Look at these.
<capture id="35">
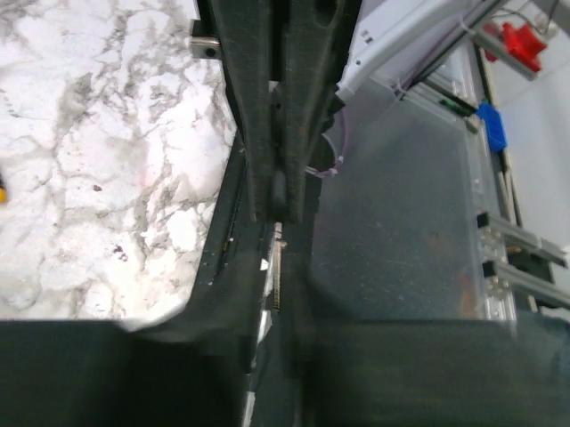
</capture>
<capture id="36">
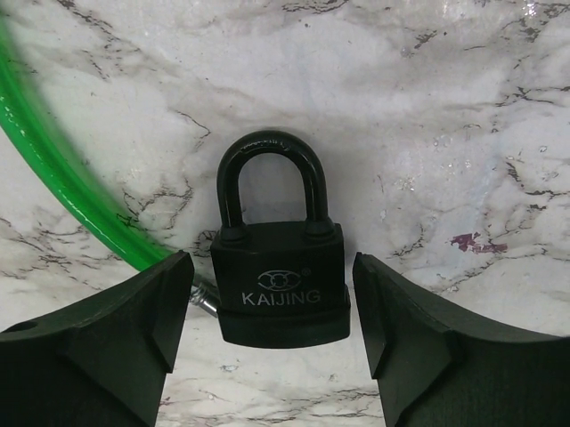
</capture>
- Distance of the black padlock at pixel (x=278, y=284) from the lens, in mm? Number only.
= 136
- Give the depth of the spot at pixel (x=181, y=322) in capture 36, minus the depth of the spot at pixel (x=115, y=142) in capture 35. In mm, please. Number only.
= -308
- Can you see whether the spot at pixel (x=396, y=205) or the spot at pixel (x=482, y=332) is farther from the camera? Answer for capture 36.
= spot at pixel (x=396, y=205)
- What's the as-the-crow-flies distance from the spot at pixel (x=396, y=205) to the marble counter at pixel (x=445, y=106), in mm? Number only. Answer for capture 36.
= 42
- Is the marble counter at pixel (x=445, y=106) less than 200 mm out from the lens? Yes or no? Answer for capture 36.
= yes
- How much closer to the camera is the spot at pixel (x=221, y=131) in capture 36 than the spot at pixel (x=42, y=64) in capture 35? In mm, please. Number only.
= 299
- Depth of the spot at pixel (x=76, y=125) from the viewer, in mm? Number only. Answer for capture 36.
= 137
